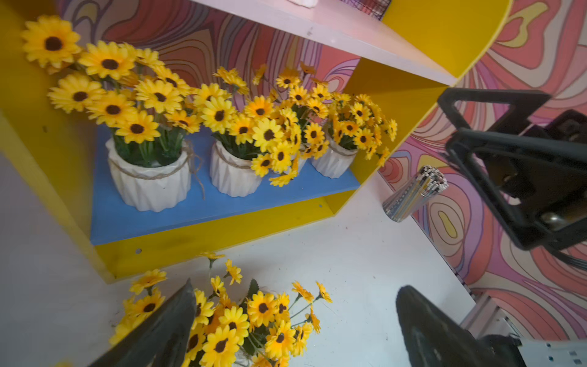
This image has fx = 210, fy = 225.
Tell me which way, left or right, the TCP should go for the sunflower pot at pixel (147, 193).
left
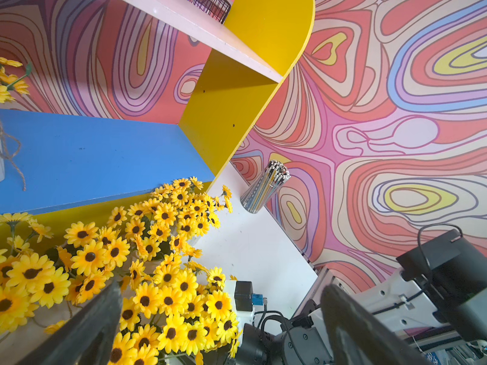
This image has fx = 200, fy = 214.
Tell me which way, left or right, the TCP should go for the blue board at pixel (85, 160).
left
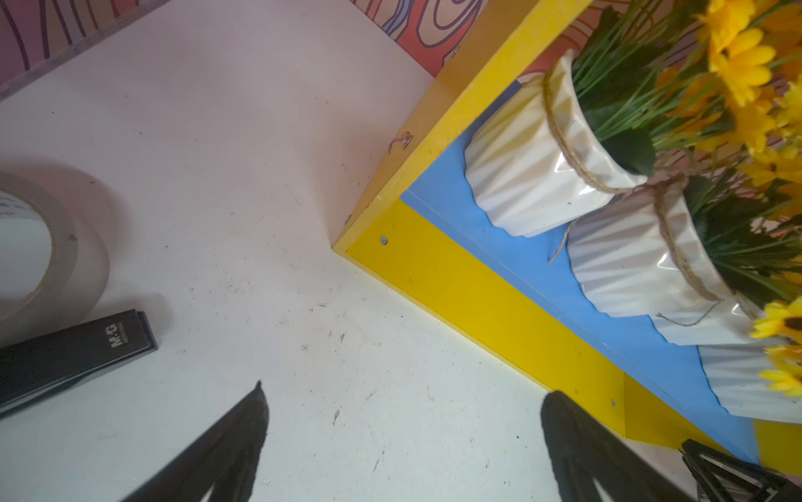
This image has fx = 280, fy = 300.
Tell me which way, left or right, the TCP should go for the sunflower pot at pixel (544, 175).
right
